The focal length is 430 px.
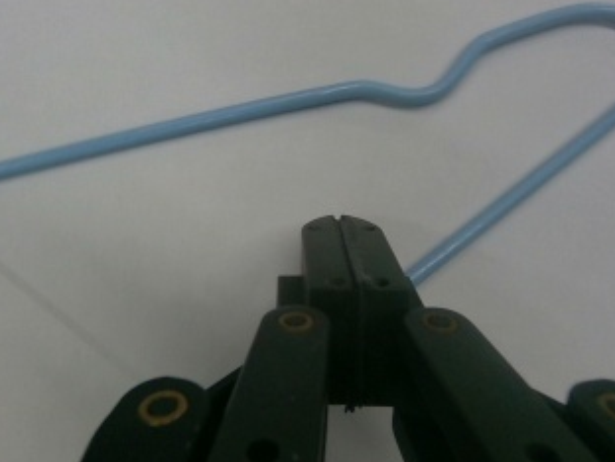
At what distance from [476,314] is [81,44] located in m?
0.139

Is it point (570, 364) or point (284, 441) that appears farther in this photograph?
point (570, 364)

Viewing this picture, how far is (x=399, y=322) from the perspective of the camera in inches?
2.82

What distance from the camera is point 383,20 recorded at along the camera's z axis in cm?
13.0

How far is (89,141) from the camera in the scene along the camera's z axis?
0.122 meters

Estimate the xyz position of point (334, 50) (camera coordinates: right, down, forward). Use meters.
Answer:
(0.008, -0.054, 0.128)

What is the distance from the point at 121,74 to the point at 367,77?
0.242 feet

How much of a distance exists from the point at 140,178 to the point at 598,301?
0.416 feet

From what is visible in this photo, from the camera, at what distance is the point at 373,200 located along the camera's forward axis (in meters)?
0.118

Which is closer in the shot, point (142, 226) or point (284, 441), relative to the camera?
point (284, 441)

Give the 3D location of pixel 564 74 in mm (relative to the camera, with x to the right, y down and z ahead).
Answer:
(75, -46, 125)

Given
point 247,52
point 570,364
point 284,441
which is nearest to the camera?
point 284,441

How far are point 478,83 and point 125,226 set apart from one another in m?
0.108

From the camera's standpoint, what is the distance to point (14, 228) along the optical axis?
0.387 ft

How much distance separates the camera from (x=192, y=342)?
0.111 metres

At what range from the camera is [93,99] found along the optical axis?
0.413 ft

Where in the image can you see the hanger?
[178, 121]

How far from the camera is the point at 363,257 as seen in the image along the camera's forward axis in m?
0.083
